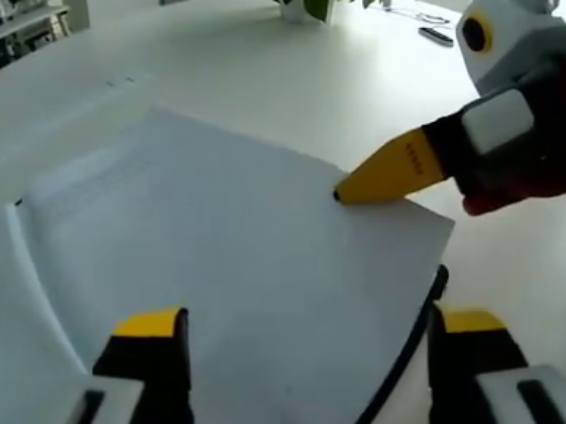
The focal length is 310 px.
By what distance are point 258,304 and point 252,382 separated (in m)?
0.045

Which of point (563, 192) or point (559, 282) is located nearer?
point (563, 192)

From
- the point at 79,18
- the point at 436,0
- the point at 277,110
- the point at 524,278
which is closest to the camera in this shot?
the point at 524,278

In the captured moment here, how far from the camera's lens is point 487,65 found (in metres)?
0.144

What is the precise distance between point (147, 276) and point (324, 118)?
0.242 meters

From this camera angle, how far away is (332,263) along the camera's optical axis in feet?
0.603

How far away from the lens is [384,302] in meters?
0.163

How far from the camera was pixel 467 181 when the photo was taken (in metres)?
0.135

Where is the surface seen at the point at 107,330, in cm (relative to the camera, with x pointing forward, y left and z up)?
(15.0, 10.2, -7.2)

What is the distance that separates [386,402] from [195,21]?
821 millimetres

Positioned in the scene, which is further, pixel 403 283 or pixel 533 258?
pixel 533 258

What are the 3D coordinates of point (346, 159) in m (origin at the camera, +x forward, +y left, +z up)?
(0.275, -0.058, 0.048)

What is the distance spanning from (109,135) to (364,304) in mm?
300

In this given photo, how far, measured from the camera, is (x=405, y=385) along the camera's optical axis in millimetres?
143

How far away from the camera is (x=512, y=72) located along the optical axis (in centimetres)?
13.1

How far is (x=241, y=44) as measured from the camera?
50.0 cm

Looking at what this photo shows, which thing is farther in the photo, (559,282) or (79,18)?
(79,18)

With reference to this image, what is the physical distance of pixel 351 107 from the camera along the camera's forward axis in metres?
0.343

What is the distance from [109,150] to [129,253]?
0.134 metres

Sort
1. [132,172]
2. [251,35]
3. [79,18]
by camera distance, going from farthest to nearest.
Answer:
[79,18] > [251,35] > [132,172]

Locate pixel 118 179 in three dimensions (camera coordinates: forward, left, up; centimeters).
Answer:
(23.6, 14.1, 2.3)

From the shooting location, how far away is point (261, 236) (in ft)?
0.661

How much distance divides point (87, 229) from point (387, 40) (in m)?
0.660
